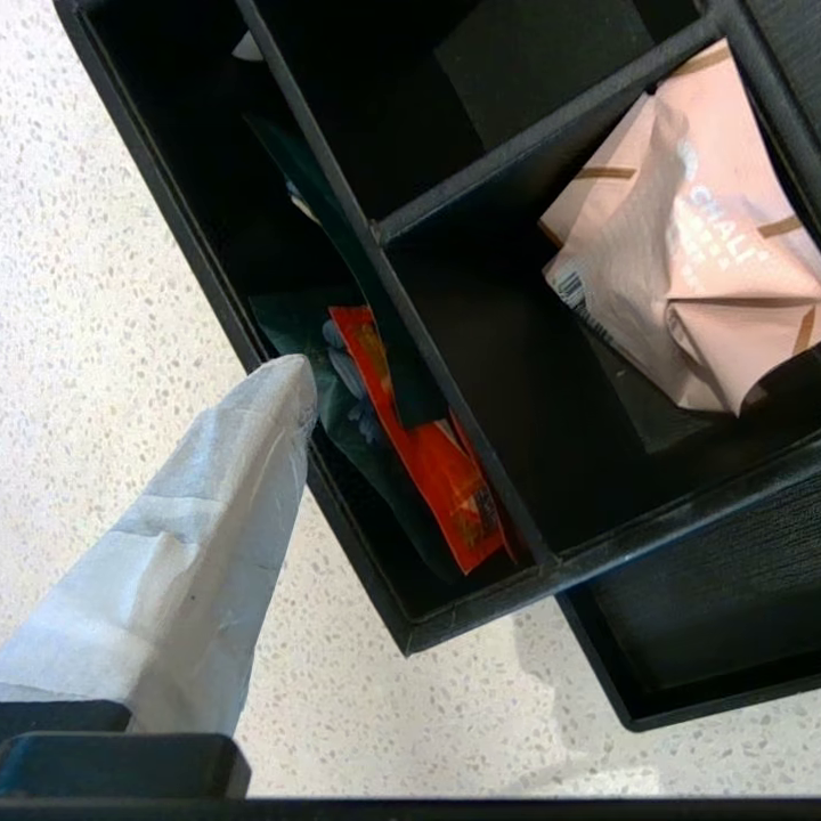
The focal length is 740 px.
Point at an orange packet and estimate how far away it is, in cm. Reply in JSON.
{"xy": [432, 452], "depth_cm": 16.1}
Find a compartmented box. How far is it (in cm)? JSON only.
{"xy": [453, 100], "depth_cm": 20.7}
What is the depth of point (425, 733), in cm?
29.7
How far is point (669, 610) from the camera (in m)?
0.231
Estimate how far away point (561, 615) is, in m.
0.256
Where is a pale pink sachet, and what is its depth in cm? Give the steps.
Pixel: (690, 269)
Edges: (611, 133), (800, 352)
Apparent size = sqrt((800 - 611)**2 + (352 - 133)**2) = 289 px
Actual size ~ 5.9 cm
Depth = focal length * actual size / apparent size = 740 * 5.9 / 289 = 15.1 cm
